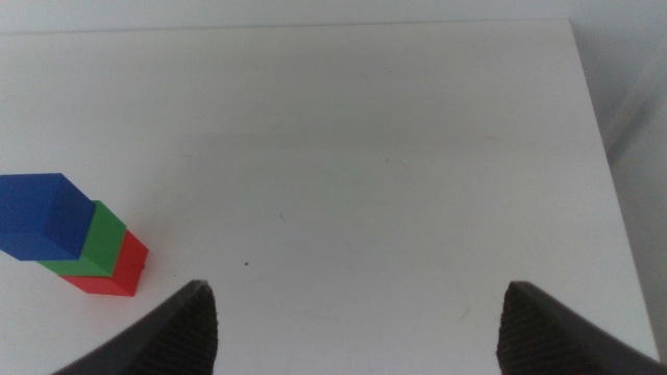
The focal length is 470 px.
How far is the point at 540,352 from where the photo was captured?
9.8 centimetres

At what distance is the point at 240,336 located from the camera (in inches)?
17.04

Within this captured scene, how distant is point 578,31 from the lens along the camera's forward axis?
623mm

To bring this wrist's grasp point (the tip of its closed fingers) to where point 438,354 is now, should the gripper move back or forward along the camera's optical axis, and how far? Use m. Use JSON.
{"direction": "forward", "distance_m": 0.289}

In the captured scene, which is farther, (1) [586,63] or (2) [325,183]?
(1) [586,63]

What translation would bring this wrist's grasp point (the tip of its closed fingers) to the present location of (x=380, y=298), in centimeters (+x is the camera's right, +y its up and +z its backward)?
(4.3, -6.9, -32.0)

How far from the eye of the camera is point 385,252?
0.462m

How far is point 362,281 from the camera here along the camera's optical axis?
44.9cm

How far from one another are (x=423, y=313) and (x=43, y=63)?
614 millimetres

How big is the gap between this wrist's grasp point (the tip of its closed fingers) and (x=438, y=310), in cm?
33.2

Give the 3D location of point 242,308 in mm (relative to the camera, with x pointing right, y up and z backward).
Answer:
(-80, -113, -447)

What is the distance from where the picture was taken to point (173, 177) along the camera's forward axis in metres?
0.535

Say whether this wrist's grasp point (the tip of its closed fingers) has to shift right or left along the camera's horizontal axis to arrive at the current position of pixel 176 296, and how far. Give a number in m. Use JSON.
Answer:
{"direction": "left", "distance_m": 0.041}

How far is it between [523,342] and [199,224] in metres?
0.433

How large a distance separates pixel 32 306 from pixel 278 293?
0.248 meters

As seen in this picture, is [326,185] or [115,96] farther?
[115,96]

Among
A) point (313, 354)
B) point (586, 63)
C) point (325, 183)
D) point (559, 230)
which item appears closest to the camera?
point (313, 354)

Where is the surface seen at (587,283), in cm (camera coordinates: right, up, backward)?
(23.4, -8.5, -42.6)

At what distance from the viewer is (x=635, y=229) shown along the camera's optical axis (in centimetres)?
69.1

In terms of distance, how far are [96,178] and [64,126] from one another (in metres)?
0.104

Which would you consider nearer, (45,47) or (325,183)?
(325,183)

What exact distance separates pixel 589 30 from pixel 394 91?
0.926 feet

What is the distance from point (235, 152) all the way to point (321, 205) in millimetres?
127

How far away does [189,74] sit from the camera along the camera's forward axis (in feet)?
2.033

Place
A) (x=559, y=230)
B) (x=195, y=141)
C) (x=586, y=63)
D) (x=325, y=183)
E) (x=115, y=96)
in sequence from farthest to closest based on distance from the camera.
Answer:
(x=586, y=63), (x=115, y=96), (x=195, y=141), (x=325, y=183), (x=559, y=230)

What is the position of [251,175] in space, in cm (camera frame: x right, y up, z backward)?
(-8.3, 1.6, -52.5)

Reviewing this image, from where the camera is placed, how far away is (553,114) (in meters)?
0.527
